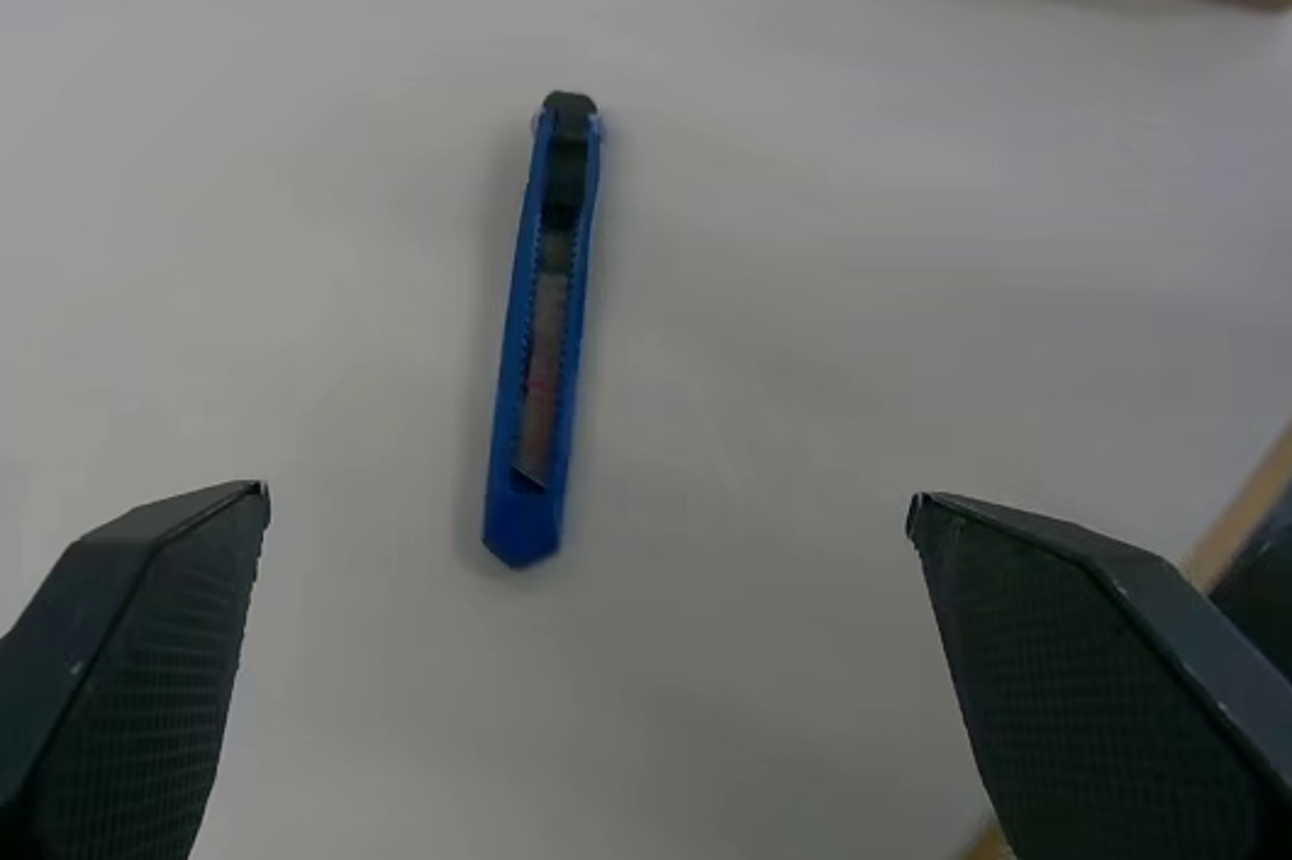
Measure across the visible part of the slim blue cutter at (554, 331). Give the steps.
Actual size ≈ 1.4 cm
Edges: (506, 326), (581, 334)
Size in the image = √((581 − 506)² + (334 − 326)²) = 75 px
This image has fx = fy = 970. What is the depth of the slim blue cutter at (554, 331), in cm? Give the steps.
Depth = focal length × actual size / size in the image = 970 × 1.4 / 75 = 18.1 cm
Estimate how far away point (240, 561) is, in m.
0.095
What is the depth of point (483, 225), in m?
0.200
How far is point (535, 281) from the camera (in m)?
0.187
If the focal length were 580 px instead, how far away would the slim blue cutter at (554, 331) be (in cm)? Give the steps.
Depth = focal length × actual size / size in the image = 580 × 1.4 / 75 = 10.8 cm
